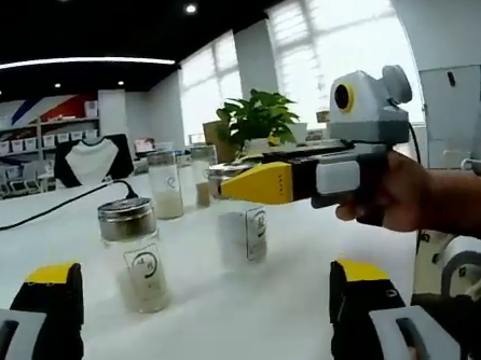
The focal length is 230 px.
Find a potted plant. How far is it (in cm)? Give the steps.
Pixel: (257, 116)
Edge pixels: (216, 130), (292, 110)
Size in pixels = sqrt((292 - 216)^2 + (130 - 110)^2) = 79 px
True size: about 37.2 cm
Distance = focal length * true size / size in pixels = 230 * 37.2 / 79 = 108.3 cm
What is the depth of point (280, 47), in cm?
248.5
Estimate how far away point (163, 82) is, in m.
4.842
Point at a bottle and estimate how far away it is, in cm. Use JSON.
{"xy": [241, 224], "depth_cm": 16.4}
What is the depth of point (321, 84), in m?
2.180
